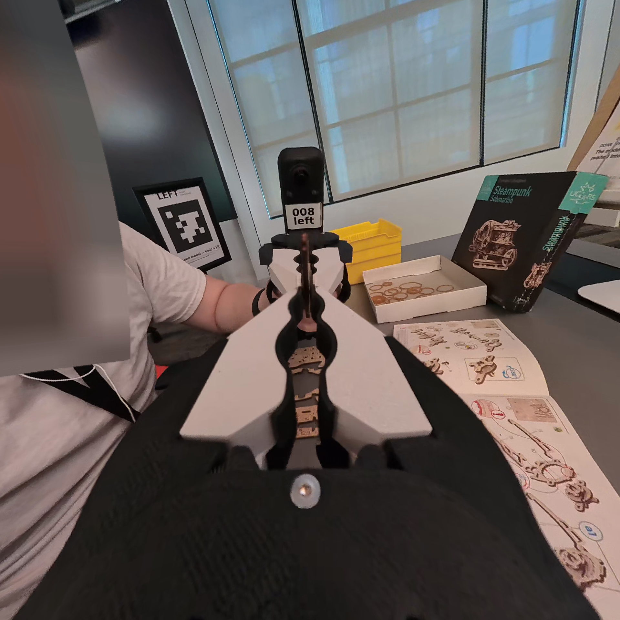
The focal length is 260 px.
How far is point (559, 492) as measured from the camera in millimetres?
179

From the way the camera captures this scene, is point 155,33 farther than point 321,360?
Yes

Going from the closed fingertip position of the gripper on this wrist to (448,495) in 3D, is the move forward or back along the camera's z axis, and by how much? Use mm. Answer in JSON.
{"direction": "back", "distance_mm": 104}

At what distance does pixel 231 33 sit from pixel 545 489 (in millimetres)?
3524

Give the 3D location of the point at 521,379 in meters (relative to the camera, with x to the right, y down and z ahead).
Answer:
(0.210, 0.069, 0.257)

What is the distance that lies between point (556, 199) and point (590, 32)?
11.800ft

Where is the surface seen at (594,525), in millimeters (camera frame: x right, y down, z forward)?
(176, 133, 161)

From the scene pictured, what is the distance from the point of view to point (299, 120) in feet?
8.55

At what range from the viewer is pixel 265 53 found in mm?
2403

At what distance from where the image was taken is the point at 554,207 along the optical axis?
0.31 meters

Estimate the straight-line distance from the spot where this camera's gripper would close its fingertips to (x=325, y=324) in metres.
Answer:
0.05

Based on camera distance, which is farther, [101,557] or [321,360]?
[321,360]

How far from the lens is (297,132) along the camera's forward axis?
104.36 inches

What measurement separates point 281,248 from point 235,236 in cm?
274.1

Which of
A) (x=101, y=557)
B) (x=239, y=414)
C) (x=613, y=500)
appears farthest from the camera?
(x=613, y=500)

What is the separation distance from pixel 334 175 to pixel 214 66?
1447 millimetres

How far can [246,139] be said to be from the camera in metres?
2.64

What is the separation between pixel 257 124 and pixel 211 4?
36.56 inches

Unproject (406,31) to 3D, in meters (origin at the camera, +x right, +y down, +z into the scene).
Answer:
(0.855, -2.460, 2.300)

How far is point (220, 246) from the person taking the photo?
1027 mm

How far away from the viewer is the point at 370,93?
8.169 feet

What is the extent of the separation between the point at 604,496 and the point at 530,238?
284 millimetres

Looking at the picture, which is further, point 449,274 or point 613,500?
point 449,274

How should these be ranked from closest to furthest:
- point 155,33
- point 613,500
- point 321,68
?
point 613,500
point 155,33
point 321,68

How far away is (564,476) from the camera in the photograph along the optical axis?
0.19 metres

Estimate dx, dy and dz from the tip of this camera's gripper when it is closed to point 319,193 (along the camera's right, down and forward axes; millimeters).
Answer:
(12, -107, 116)

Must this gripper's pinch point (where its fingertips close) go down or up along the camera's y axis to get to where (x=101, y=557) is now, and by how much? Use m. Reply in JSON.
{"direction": "down", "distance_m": 0.053}
